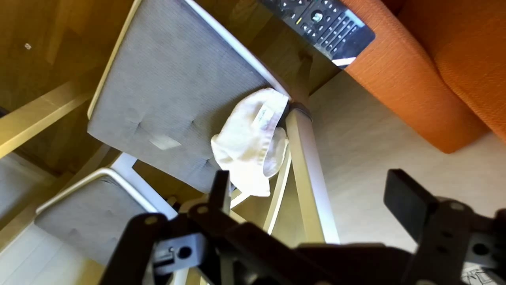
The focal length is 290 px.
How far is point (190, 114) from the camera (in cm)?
67.9
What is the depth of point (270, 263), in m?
0.081
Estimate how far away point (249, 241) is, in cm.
8.9
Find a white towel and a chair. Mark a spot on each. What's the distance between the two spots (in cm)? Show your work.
White towel: at (247, 138), depth ≈ 60.6 cm
Chair: at (174, 82), depth ≈ 63.4 cm
Gap in the image plane ≈ 20.3 cm
Depth gap = 63.4 - 60.6 = 2.8 cm
Straight-line distance = sqrt(gap in the image plane^2 + depth gap^2) = sqrt(20.3^2 + 2.8^2) = 20.5 cm
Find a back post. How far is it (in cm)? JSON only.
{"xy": [310, 170], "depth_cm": 49.7}
